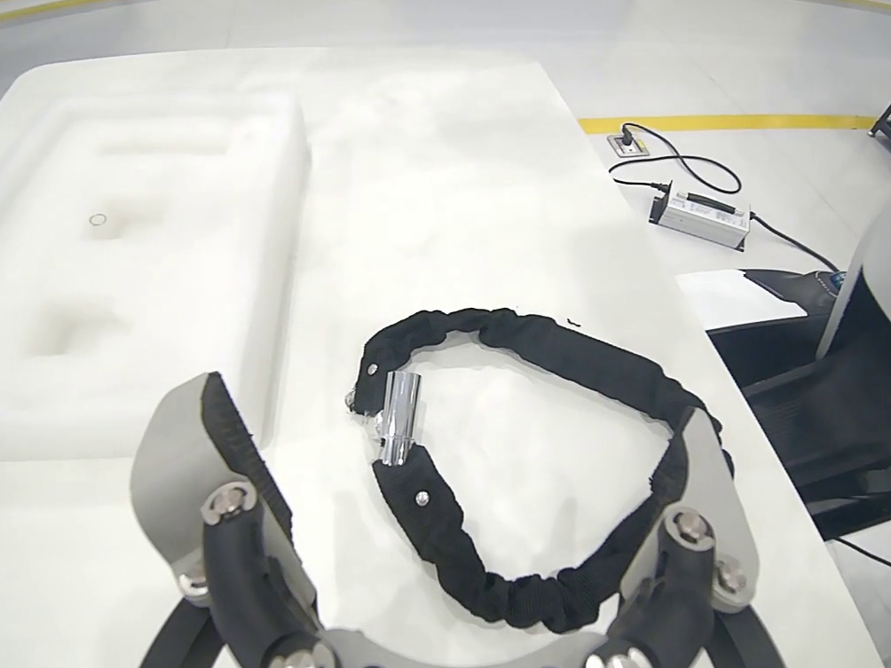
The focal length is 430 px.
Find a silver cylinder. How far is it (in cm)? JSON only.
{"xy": [402, 417], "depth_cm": 21.5}
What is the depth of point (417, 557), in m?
0.21
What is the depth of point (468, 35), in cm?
180.2
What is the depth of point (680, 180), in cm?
137.2
